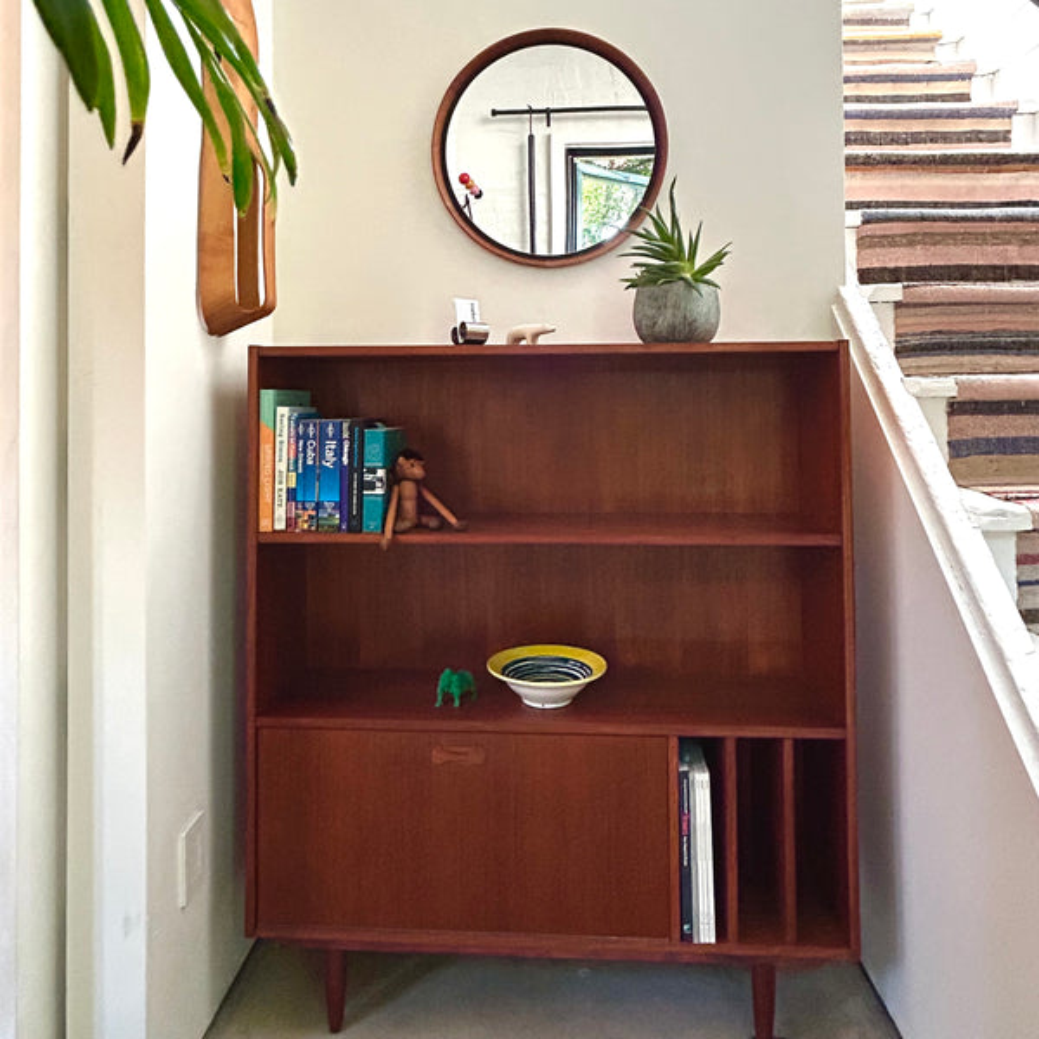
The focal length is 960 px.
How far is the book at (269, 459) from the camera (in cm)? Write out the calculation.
Endpoints: (274, 388), (271, 531)
Real size ≈ 26.1 cm
Size in pixels = √((274 - 271)² + (531 - 388)²) = 143 px
Depth = focal length × real size / size in pixels = 960 × 26.1 / 143 = 175.2 cm
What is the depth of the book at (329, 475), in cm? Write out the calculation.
Endpoints: (331, 419), (329, 532)
Real size ≈ 20.6 cm
Size in pixels = √((331 - 329)² + (532 - 419)²) = 113 px
Depth = focal length × real size / size in pixels = 960 × 20.6 / 113 = 175.0 cm
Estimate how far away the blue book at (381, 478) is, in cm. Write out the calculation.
Endpoints: (381, 423), (379, 534)
Real size ≈ 20.4 cm
Size in pixels = √((381 - 379)² + (534 - 423)²) = 111 px
Depth = focal length × real size / size in pixels = 960 × 20.4 / 111 = 176.4 cm
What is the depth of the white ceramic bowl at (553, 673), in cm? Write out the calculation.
Endpoints: (486, 668), (607, 668)
Real size ≈ 23.2 cm
Size in pixels = 607 - 486 = 121 px
Depth = focal length × real size / size in pixels = 960 × 23.2 / 121 = 184.1 cm
